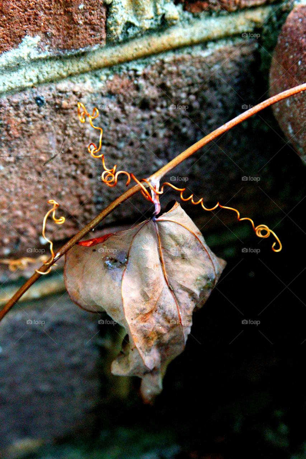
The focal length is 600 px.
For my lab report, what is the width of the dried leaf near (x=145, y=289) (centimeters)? ~4.5cm
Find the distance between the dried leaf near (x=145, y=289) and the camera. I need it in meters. ~0.184m
